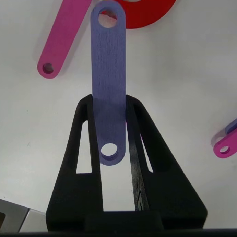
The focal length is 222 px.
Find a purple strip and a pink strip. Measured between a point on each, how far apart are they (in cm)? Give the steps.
Purple strip: at (108, 75), depth: about 11.6 cm
Pink strip: at (63, 30), depth: about 16.3 cm
Gap in the image plane: about 5.1 cm
Depth gap = 16.3 - 11.6 = 4.7 cm
Total distance = sqrt(gap in the image plane^2 + depth gap^2) = sqrt(5.1^2 + 4.7^2) = 6.9 cm
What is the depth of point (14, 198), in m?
0.241
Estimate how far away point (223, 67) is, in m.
0.182
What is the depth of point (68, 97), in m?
0.192
